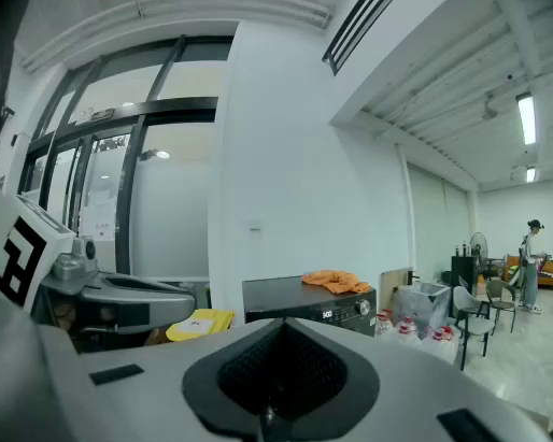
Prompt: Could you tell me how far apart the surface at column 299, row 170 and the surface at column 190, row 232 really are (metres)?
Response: 1.206

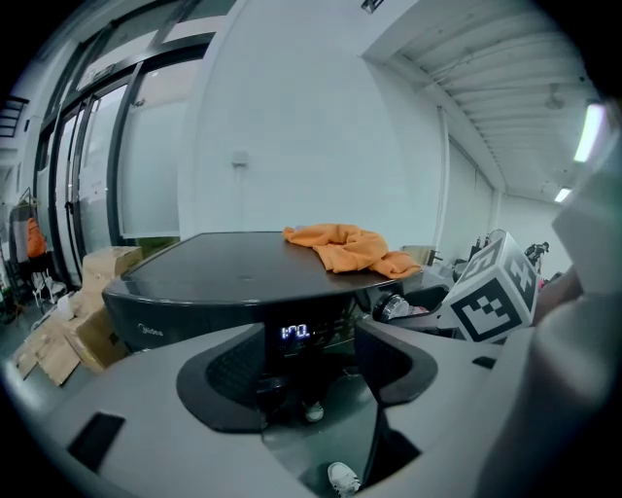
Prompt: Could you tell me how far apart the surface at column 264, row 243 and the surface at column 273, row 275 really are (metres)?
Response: 0.219

